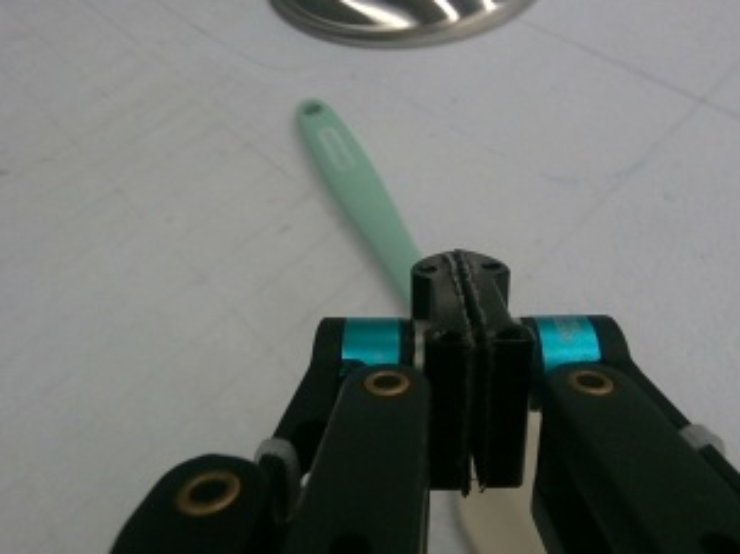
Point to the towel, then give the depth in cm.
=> I can't tell, because I don't see any towel.
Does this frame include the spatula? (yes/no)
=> Yes.
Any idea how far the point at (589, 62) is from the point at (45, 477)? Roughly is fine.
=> 24cm.
